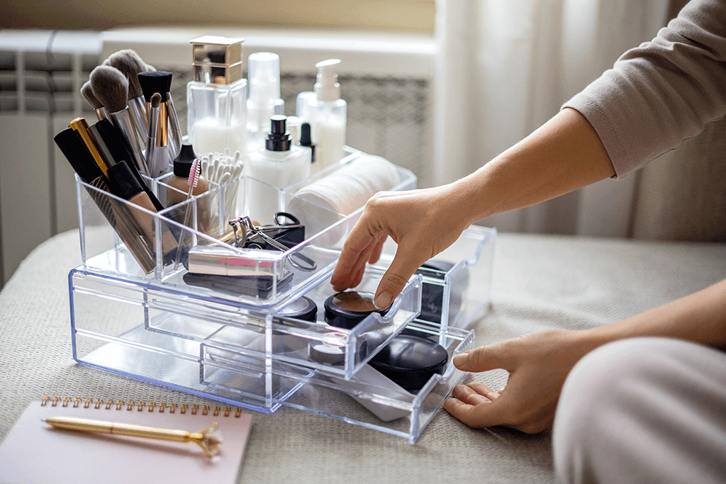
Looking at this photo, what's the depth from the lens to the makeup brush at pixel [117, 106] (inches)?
31.1
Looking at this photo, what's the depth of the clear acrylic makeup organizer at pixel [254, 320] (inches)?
29.2
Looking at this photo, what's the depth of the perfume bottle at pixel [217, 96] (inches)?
34.8
